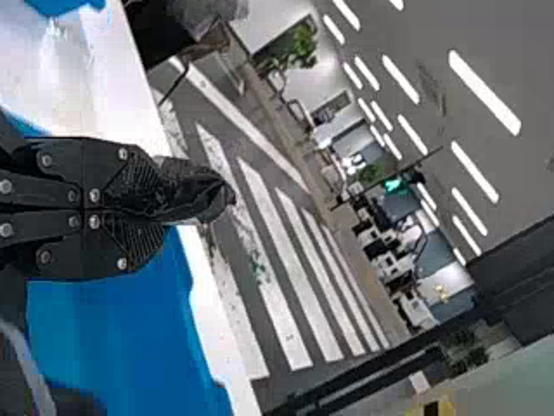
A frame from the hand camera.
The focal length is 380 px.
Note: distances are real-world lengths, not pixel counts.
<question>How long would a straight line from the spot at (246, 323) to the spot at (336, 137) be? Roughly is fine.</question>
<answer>670cm</answer>
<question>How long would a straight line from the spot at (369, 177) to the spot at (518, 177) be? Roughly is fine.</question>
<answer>373cm</answer>
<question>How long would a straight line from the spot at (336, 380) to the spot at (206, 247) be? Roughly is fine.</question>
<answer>119cm</answer>
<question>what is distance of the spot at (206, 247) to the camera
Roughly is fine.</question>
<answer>232cm</answer>
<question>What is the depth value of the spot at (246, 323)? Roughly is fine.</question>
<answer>224cm</answer>
